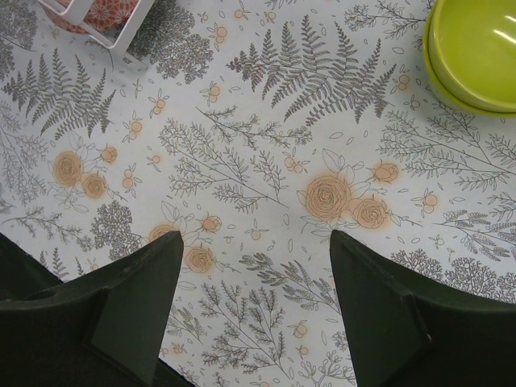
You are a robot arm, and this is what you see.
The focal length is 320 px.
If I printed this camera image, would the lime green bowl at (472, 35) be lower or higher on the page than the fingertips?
In the camera image, the lime green bowl at (472, 35) appears higher than the fingertips.
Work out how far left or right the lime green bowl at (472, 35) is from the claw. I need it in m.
Should be 0.162 m to the right.
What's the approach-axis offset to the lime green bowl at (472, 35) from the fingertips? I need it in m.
Around 0.165 m to go.
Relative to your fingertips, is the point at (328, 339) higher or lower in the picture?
In the picture, the point at (328, 339) appears lower than the fingertips.
